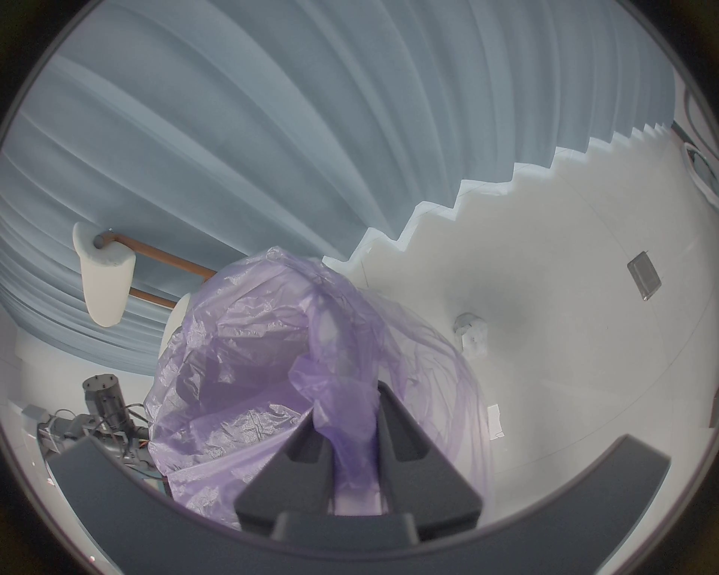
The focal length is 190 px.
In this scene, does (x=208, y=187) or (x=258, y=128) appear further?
(x=208, y=187)

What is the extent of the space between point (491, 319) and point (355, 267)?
48.3 centimetres

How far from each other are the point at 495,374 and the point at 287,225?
2.268ft

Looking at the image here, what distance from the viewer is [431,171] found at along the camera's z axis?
0.475 m

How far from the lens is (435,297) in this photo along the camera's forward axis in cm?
53.3

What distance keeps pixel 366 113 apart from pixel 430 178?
26.5cm

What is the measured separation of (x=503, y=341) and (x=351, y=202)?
0.579m

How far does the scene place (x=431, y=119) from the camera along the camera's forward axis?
1.022 ft

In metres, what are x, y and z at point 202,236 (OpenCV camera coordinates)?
(-0.486, -0.162, 0.489)

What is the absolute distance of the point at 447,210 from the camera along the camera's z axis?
0.605 metres

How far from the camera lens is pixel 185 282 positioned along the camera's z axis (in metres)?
0.597

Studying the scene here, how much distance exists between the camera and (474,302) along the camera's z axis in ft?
1.544

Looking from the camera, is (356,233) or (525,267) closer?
(525,267)

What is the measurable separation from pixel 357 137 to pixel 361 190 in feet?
0.423

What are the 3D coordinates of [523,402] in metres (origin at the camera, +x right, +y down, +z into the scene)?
(0.384, 0.265, 0.323)

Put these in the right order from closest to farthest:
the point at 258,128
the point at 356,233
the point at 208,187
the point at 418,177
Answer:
the point at 258,128
the point at 208,187
the point at 418,177
the point at 356,233

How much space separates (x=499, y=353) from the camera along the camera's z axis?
38.9cm

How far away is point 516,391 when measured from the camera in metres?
0.342

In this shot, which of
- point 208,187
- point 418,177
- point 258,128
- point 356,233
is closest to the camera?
point 258,128

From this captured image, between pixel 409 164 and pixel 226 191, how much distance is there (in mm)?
526

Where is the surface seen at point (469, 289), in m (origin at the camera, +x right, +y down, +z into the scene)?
(0.305, 0.001, 0.489)

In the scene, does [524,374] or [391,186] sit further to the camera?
[391,186]

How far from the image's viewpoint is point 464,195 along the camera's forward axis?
1.926 feet
